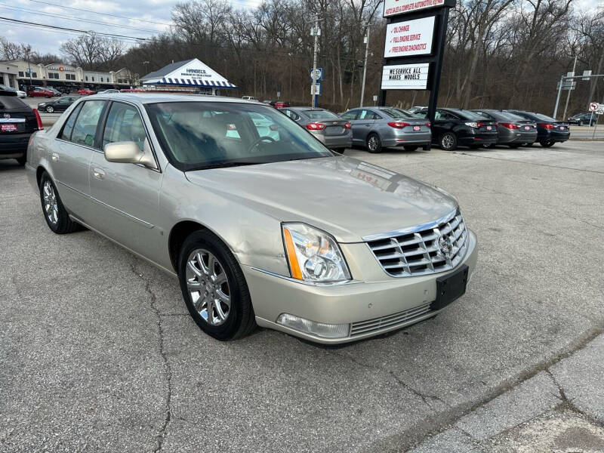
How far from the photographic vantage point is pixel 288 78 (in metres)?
62.9

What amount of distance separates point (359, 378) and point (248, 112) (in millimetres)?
2510

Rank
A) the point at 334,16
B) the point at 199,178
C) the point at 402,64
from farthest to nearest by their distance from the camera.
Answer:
the point at 334,16 → the point at 402,64 → the point at 199,178

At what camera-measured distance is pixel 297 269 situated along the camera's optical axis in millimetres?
2289

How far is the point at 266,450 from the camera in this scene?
2.02 m

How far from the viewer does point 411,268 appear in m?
2.44

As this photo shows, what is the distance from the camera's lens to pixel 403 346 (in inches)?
115

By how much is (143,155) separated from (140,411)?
1.77 m

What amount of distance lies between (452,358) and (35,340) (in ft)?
8.97

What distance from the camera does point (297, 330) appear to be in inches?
92.9

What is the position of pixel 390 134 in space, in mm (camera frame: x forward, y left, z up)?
(14039, -2882, 2980)

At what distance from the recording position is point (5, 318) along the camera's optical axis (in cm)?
309

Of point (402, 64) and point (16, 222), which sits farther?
point (402, 64)

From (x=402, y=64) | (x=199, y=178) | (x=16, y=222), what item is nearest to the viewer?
(x=199, y=178)

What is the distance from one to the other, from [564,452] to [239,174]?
2.43 metres

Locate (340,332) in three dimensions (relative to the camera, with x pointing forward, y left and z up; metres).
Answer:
(2.30, -0.20, -0.56)

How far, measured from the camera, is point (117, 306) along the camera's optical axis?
3.33 meters

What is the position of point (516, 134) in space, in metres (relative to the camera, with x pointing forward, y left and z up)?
(17.41, -8.65, 3.69)

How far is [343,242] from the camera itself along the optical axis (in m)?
2.31

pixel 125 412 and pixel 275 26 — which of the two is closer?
pixel 125 412

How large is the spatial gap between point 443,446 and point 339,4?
57.1 meters

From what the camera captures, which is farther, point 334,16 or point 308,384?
point 334,16

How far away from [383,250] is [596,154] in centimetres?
1916
